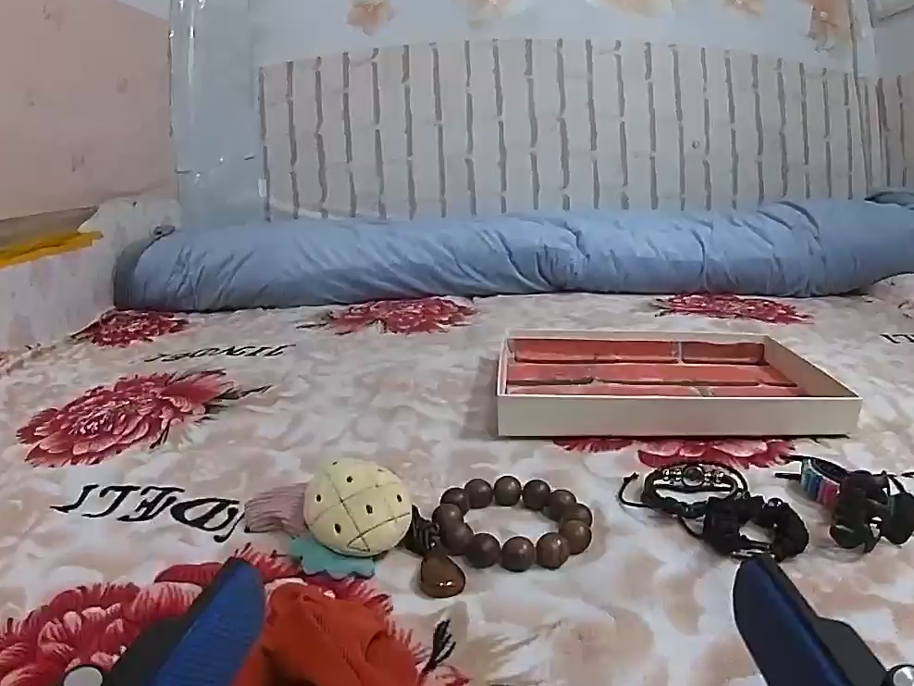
The real width of the cream ball charm is roughly 6.1 cm.
